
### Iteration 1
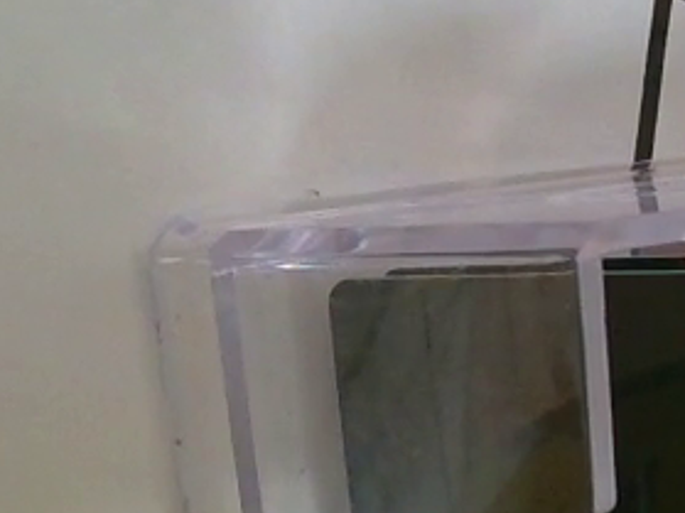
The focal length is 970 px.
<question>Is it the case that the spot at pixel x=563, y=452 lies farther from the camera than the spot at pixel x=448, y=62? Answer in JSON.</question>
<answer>{"value": false}</answer>
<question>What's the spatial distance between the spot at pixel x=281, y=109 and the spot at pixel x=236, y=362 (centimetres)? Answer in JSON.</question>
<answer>{"value_cm": 2.8}</answer>
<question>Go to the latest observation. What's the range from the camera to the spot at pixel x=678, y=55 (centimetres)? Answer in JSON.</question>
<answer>{"value_cm": 14.7}</answer>
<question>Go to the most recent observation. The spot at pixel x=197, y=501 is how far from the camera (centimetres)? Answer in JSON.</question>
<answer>{"value_cm": 10.7}</answer>

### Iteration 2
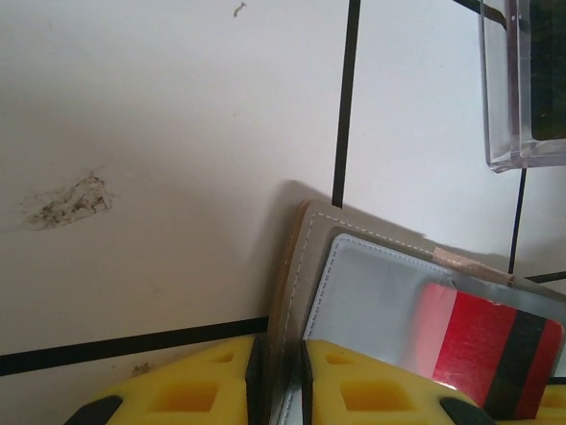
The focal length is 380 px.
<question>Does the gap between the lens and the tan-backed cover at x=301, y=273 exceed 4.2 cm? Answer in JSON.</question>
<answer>{"value": true}</answer>

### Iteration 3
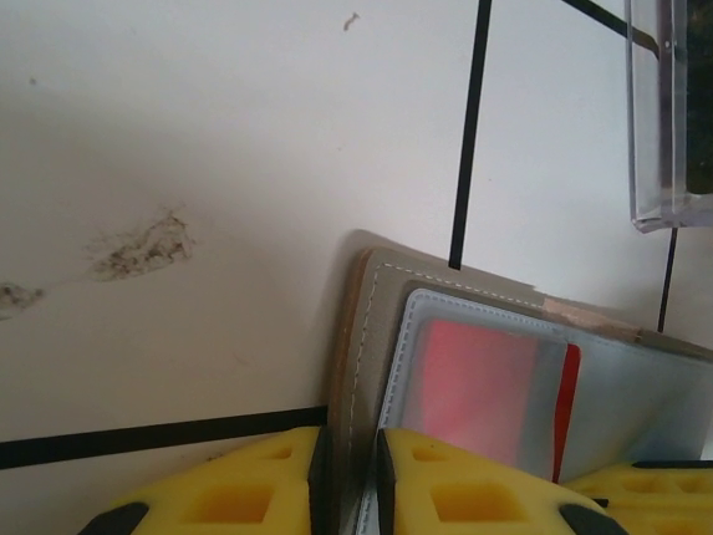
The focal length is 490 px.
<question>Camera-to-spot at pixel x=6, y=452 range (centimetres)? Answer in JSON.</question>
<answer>{"value_cm": 6.7}</answer>
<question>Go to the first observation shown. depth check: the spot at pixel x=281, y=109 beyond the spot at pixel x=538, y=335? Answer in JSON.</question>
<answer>{"value": true}</answer>
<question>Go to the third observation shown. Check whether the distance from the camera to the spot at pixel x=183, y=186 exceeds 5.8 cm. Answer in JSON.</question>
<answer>{"value": true}</answer>
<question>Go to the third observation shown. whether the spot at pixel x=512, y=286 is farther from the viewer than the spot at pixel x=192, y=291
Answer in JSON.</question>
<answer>{"value": true}</answer>
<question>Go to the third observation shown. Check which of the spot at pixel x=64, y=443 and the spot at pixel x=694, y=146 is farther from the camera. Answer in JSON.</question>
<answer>{"value": "spot at pixel x=694, y=146"}</answer>
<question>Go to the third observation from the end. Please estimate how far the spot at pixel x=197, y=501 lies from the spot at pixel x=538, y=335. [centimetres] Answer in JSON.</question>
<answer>{"value_cm": 4.4}</answer>
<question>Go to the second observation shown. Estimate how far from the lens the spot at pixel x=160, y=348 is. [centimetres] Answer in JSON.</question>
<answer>{"value_cm": 8.3}</answer>
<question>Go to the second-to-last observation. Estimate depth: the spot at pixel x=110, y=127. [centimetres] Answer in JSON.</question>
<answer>{"value_cm": 7.3}</answer>
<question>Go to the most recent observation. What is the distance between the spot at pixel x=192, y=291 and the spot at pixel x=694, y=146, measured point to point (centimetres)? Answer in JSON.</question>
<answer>{"value_cm": 14.9}</answer>
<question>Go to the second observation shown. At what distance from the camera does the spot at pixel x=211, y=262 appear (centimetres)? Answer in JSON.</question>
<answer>{"value_cm": 8.7}</answer>
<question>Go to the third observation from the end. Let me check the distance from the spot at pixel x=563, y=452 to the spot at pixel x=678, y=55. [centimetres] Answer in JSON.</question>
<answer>{"value_cm": 8.5}</answer>
